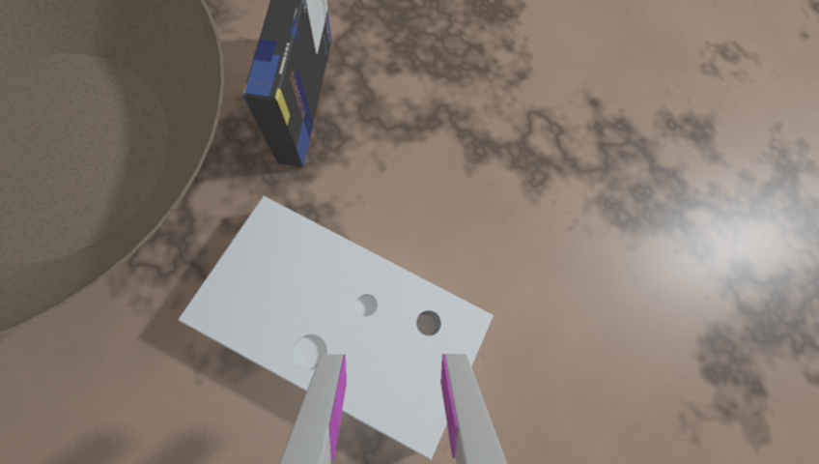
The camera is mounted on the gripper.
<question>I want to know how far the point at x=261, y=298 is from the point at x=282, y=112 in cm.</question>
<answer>7.2cm</answer>
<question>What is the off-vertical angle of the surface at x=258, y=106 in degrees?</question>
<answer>0°</answer>
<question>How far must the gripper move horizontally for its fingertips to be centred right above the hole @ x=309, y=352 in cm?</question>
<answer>3.0cm</answer>
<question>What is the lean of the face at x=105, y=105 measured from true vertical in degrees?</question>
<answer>90°</answer>
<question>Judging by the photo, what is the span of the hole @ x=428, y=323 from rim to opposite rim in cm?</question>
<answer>1.0cm</answer>
